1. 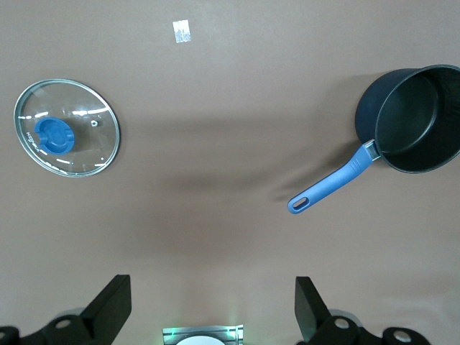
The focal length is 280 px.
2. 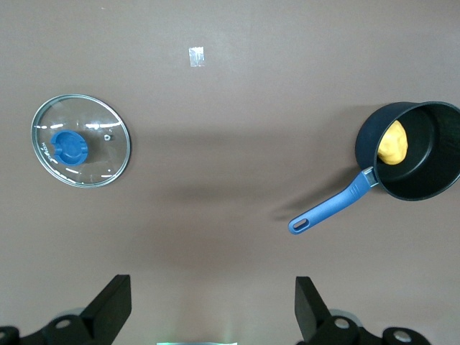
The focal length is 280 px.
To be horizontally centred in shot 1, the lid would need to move right.
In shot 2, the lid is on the left.
